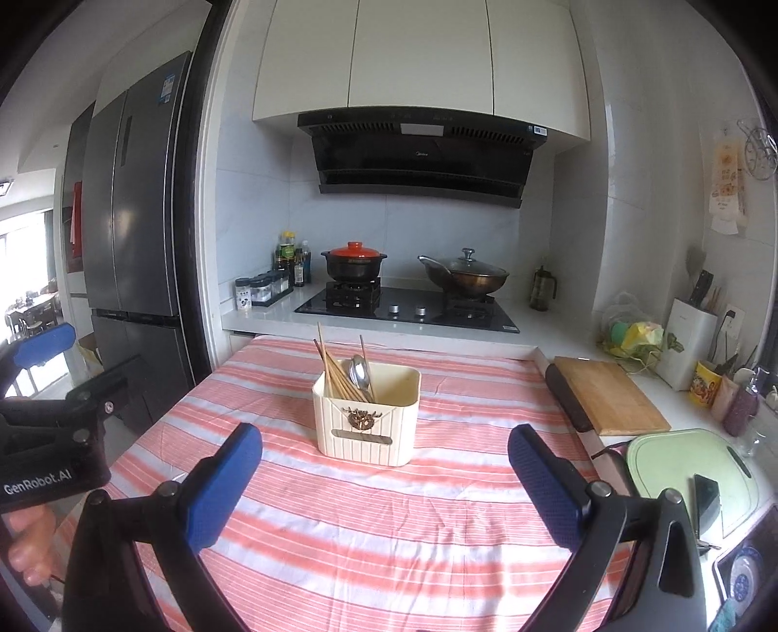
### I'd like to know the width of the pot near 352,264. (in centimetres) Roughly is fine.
20 cm

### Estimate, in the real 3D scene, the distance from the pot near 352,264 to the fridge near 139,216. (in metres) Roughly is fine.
0.86 m

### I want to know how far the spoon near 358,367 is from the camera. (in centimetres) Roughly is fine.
51 cm

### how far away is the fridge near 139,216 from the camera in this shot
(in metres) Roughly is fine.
0.76 m

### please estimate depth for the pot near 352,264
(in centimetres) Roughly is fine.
104 cm

